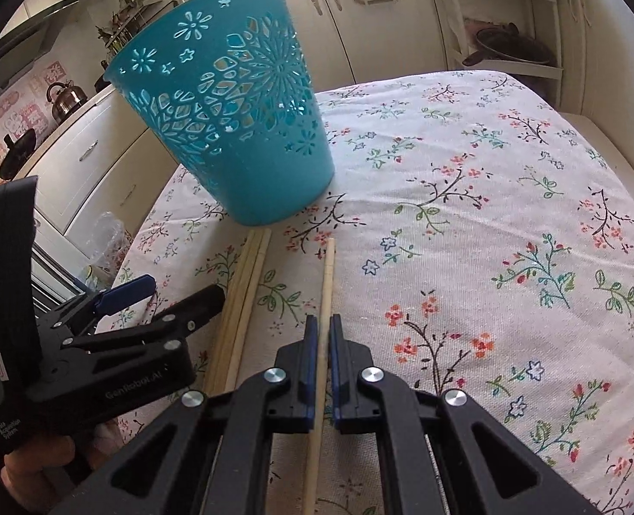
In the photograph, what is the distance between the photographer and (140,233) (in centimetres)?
27.3

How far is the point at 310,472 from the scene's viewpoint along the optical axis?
0.287ft

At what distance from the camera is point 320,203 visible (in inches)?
7.45

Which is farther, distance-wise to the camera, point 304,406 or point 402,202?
point 402,202

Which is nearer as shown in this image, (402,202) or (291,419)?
(291,419)

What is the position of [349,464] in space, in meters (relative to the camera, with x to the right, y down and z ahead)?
(0.013, 0.088, 0.087)

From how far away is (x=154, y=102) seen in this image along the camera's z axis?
0.105m

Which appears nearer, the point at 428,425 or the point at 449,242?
the point at 428,425

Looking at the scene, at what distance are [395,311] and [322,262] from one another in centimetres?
5.3

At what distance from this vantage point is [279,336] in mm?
137

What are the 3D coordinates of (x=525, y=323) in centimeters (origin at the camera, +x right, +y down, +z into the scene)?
(9.6, 3.0, 9.2)

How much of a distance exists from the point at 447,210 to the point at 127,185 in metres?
1.436

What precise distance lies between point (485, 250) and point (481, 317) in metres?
0.039

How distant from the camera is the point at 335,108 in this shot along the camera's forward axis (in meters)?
0.277

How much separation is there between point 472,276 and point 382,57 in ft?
3.245

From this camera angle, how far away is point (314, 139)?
16.7cm

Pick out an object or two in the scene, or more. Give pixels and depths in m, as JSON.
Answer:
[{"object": "teal basket", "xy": [239, 114], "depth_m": 0.122}, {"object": "floral tabletop", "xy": [475, 230], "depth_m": 0.131}]

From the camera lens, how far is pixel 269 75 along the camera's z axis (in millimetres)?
116
